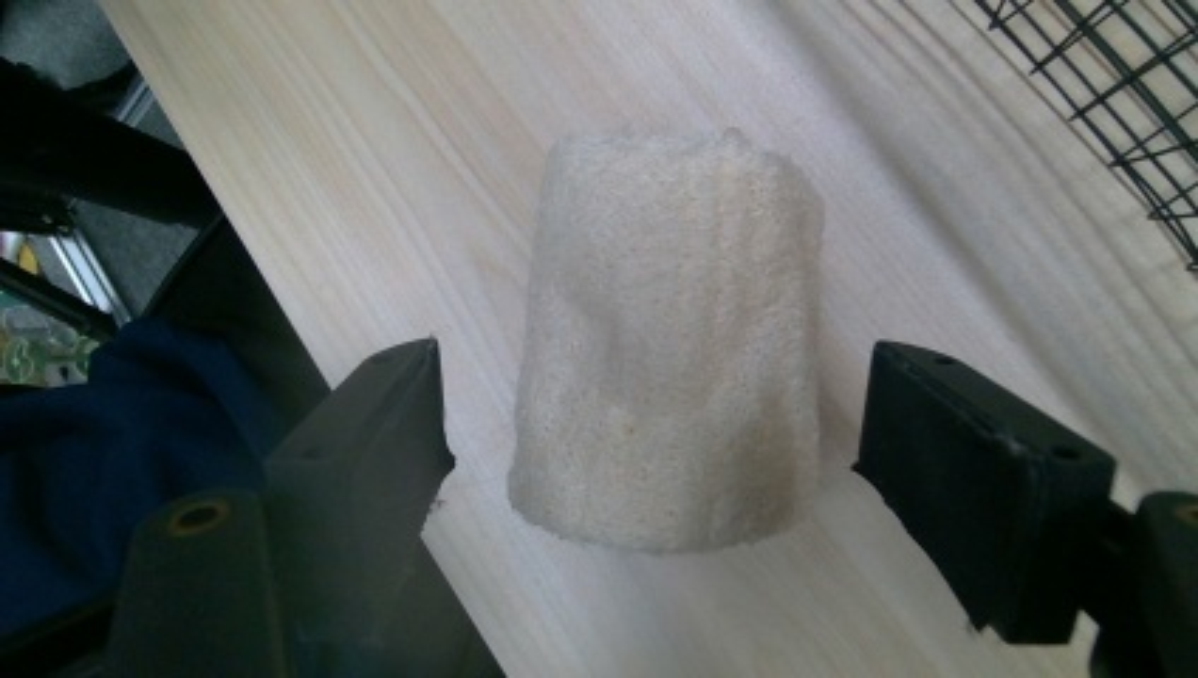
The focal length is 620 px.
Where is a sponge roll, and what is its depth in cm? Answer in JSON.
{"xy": [673, 340], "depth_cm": 11.0}
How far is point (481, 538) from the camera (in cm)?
19.2
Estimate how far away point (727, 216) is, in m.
0.110
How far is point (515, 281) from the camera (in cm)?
18.6
